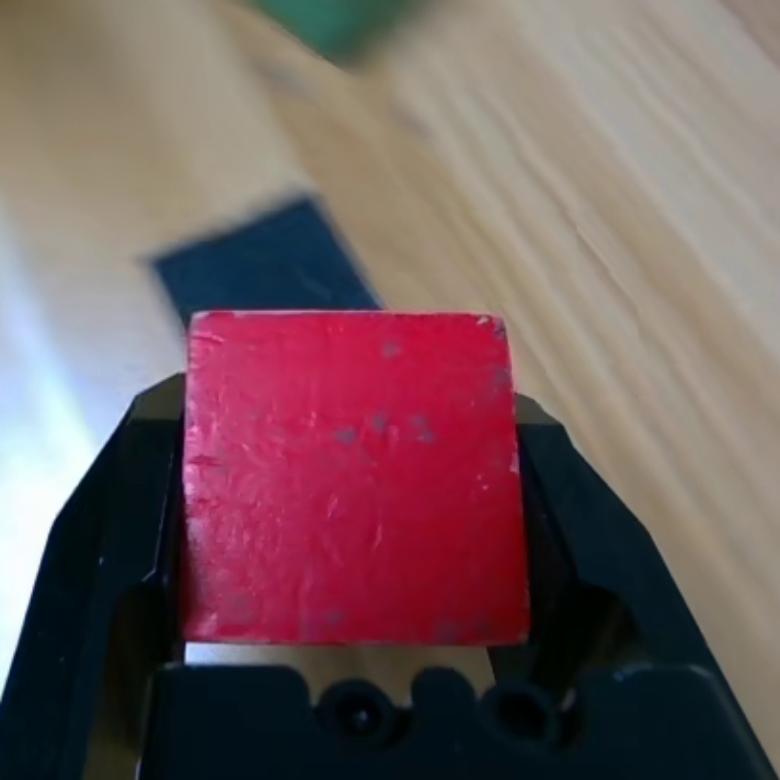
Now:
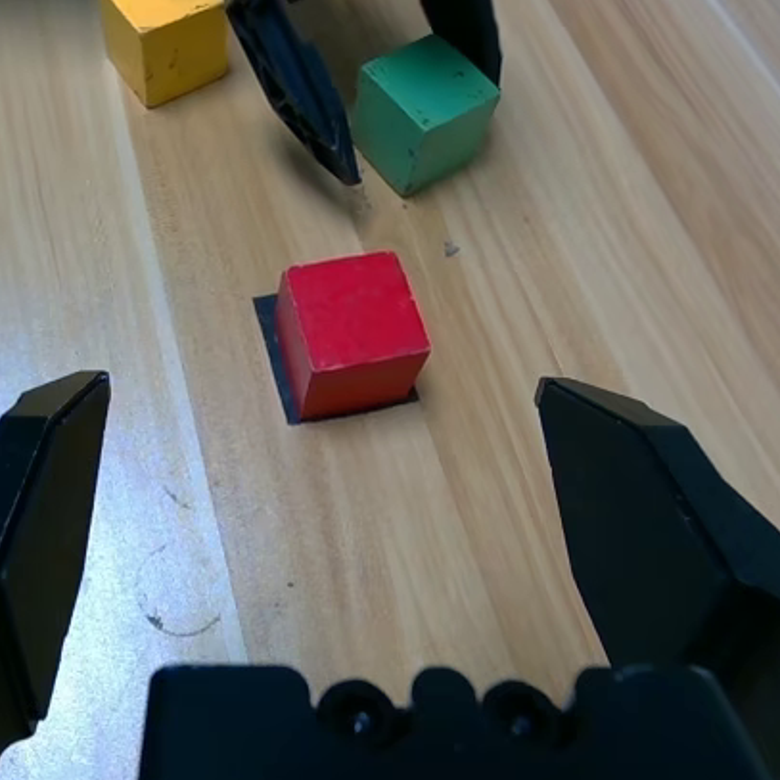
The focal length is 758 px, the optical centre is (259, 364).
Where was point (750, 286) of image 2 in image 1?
out of view
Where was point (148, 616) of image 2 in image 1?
hidden
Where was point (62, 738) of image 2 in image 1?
out of view
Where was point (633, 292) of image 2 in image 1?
[643, 97]
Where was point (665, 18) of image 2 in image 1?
out of view
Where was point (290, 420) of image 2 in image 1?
hidden
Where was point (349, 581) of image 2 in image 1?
hidden
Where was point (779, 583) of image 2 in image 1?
on the gripper
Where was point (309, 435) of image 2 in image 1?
hidden
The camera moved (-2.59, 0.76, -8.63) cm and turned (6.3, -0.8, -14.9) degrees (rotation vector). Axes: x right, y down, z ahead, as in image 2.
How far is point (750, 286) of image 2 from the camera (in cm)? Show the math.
Match in image 1: out of view, so can't triangulate
Depth by eye ≈ 30.1 cm
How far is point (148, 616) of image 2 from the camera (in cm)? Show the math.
Match in image 1: hidden, so can't triangulate
Depth by eye ≈ 23.3 cm
